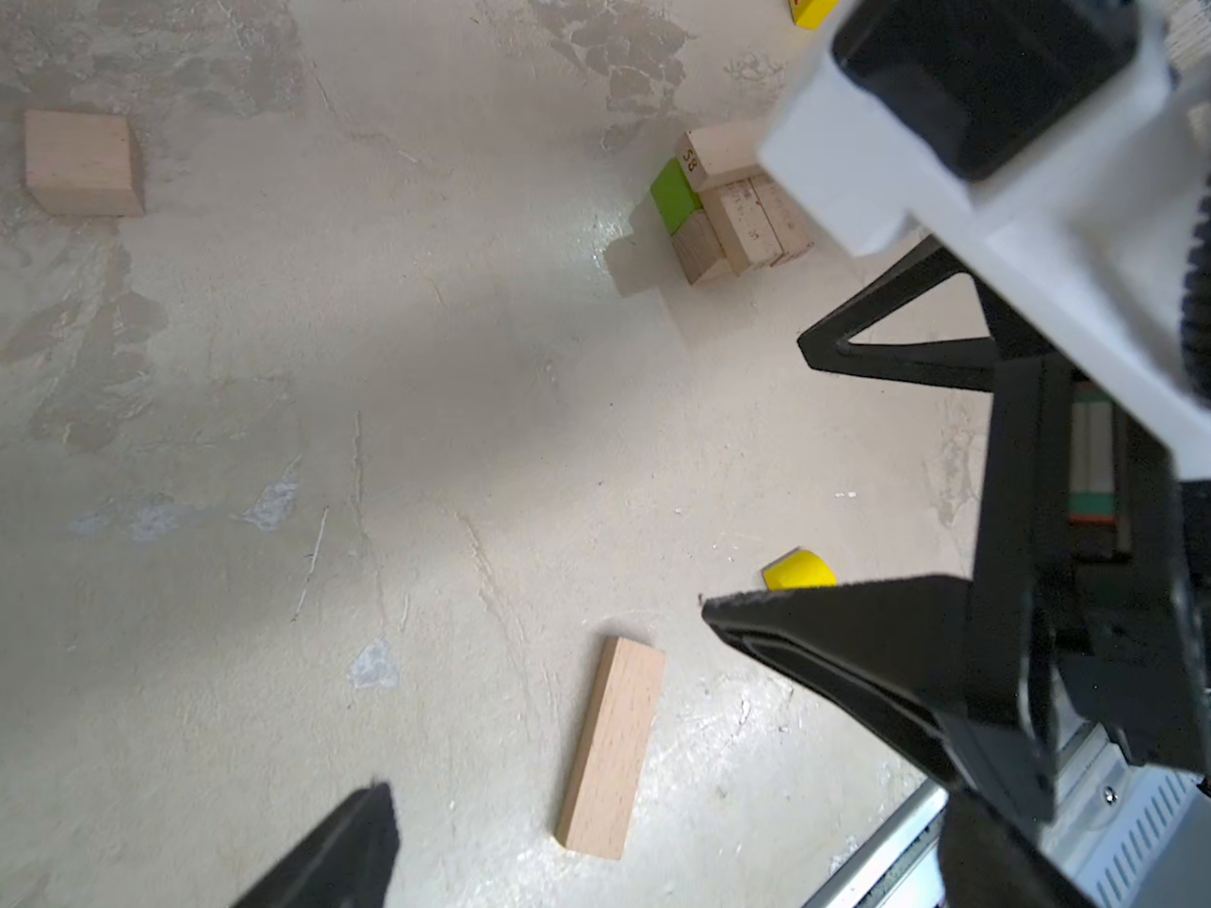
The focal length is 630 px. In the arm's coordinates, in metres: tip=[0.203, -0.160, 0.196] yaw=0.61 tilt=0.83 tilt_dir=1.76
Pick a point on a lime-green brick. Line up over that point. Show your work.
Lime-green brick: pixel (676, 200)
Where the gripper would land: (468, 656)
Gap right in the image: about 0.094 m
Gap up in the image: about 0.218 m
Image right, in the arm's axes = (cos(yaw), sin(yaw)) = (cos(0.61), sin(0.61)) = (0.820, 0.573)
Image up, in the arm's axes = (-sin(yaw), cos(yaw)) = (-0.573, 0.820)
Move = gap right * image right + gap up * image up = 0.094 * (0.820, 0.573) + 0.218 * (-0.573, 0.820) = (-0.048, 0.233) m
New position = tip + move = (0.203, -0.160) + (-0.048, 0.233) = (0.155, 0.073) m
Length of the move = sqrt((-0.048)^2 + 0.233^2) = 0.238 m
Already lined up (within 0.02 m)? 0.238 >= 0.02, so no
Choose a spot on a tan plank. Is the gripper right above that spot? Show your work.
Tan plank: pixel (625, 691)
Where the gripper would land: (468, 656)
Gap right in the image: about 0.064 m
Gap up in the image: about -0.015 m
Image right, in the arm's axes = (cos(yaw), sin(yaw)) = (cos(0.61), sin(0.61)) = (0.820, 0.573)
Image up, in the arm's axes = (-sin(yaw), cos(yaw)) = (-0.573, 0.820)
Move = gap right * image right + gap up * image up = 0.064 * (0.820, 0.573) + (-0.015) * (-0.573, 0.820) = (0.061, 0.024) m
New position = tip + move = (0.203, -0.160) + (0.061, 0.024) = (0.264, -0.136) m
Length of the move = sqrt(0.061^2 + 0.024^2) = 0.066 m
Lined up (within 0.02 m)? 0.066 >= 0.02, so no
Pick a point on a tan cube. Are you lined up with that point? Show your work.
Tan cube: pixel (85, 176)
Where the gripper would land: (468, 656)
Gap right in the image: about -0.148 m
Gap up in the image: about 0.160 m
Image right, in the arm's axes = (cos(yaw), sin(yaw)) = (cos(0.61), sin(0.61)) = (0.820, 0.573)
Image up, in the arm's axes = (-sin(yaw), cos(yaw)) = (-0.573, 0.820)
Move = gap right * image right + gap up * image up = -0.148 * (0.820, 0.573) + 0.160 * (-0.573, 0.820) = (-0.213, 0.046) m
New position = tip + move = (0.203, -0.160) + (-0.213, 0.046) = (-0.010, -0.114) m
Length of the move = sqrt((-0.213)^2 + 0.046^2) = 0.218 m
Lined up (within 0.02 m)? 0.218 >= 0.02, so no
